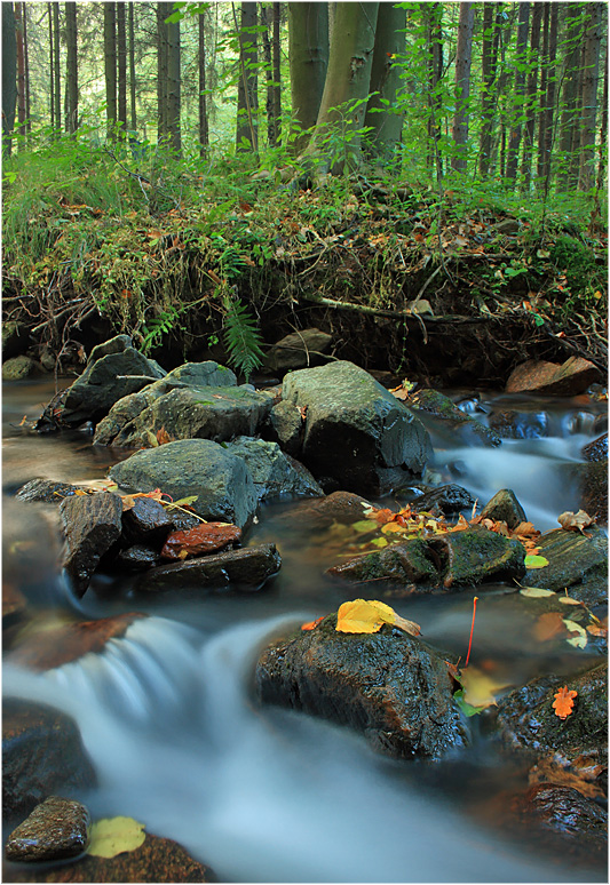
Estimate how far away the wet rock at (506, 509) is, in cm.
378.9
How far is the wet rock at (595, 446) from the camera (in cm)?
504.3
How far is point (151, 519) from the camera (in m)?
3.029
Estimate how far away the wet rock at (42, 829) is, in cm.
162.3
